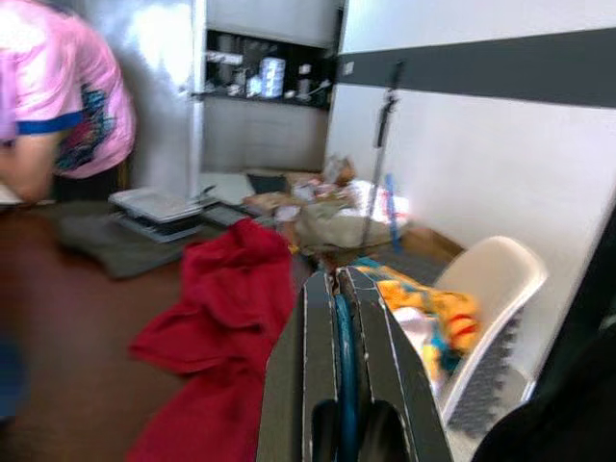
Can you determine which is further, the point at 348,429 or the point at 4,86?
the point at 4,86

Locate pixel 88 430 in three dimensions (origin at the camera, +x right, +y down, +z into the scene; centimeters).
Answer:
(-19.3, 17.4, 33.2)

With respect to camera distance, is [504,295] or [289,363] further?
[504,295]

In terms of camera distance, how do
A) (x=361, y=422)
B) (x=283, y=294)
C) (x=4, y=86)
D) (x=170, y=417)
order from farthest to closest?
(x=4, y=86), (x=283, y=294), (x=170, y=417), (x=361, y=422)

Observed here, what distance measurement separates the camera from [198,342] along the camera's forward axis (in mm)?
434

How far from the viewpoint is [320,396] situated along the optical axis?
0.066m

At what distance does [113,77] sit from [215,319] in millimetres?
892

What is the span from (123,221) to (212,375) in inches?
16.57

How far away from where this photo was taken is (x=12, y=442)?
0.317 metres

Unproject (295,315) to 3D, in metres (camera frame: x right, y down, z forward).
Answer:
(-0.004, 0.019, 0.087)

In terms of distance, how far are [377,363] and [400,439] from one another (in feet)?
0.043

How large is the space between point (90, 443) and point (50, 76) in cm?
74.3

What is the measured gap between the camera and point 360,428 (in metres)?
0.068

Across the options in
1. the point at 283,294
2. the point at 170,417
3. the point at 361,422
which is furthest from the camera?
the point at 283,294

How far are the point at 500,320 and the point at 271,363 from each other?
0.668 m

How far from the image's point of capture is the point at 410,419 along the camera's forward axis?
0.063 meters

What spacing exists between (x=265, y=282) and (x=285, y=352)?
47.8 cm

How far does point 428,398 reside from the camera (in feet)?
0.221

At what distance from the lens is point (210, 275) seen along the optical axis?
0.545 m

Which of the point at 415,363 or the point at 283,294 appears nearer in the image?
the point at 415,363

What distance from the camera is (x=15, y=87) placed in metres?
0.748

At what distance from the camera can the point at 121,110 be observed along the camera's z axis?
1.100 m

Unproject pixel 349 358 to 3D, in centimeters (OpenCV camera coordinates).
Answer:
(0.7, 2.6, 7.7)
